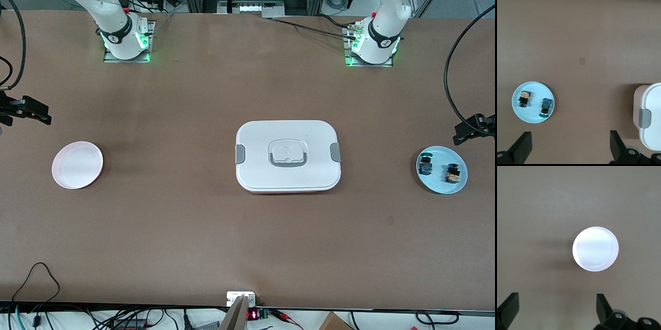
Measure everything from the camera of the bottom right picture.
Query: Could you estimate how far the pale pink plate located at column 595, row 249 is from the camera? Answer in centimetres.
Result: About 54.8 cm from the camera.
Query: What's the sideways correction so the jaws line up with the pale pink plate located at column 595, row 249? Answer in centimetres.
Result: Around 13.2 cm to the right.
Query: In its own camera frame, must the tool tip rise or drop to point straight at the pale pink plate located at column 595, row 249?
Result: The answer is up.
